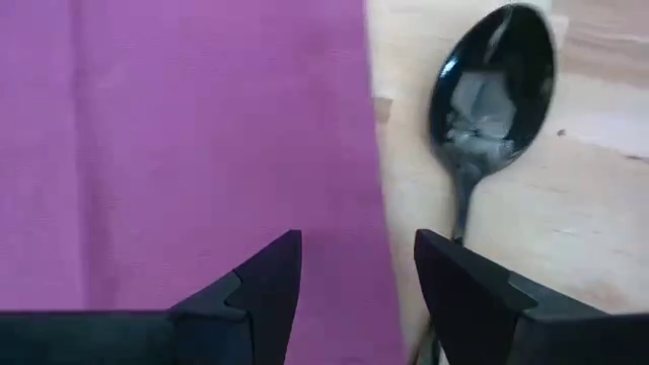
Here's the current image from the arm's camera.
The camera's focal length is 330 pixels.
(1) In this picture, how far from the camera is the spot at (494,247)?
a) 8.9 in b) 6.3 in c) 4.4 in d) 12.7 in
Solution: c
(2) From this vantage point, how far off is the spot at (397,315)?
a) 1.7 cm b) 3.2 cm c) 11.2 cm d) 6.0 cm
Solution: c
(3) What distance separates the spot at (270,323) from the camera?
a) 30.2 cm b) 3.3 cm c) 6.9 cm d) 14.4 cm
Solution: c
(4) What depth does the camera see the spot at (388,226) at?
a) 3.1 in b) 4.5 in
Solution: b
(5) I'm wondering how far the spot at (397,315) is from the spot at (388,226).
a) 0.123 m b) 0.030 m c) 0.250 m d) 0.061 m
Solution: b
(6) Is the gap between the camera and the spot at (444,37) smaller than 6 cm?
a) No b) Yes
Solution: a
